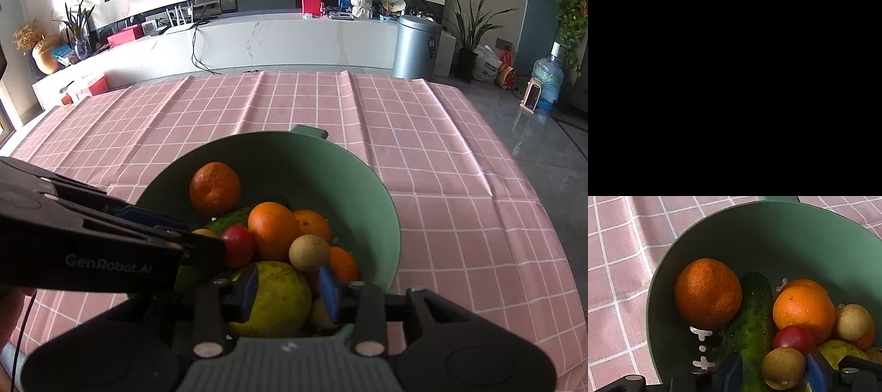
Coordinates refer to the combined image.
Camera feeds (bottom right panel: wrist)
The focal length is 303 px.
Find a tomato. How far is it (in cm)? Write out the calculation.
Position in the image: (793, 338)
Opposite edges: (776, 334), (816, 342)
Size in pixels = sqrt((816 - 776)^2 + (342 - 334)^2) = 41 px
True size ≈ 2.5 cm
Distance from the camera = focal length * true size / size in pixels = 303 * 2.5 / 41 = 18.5 cm
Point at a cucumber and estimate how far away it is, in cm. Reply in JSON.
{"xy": [753, 340], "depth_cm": 18.5}
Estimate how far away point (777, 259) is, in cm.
26.0
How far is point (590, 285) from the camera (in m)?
0.23
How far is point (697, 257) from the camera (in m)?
0.20
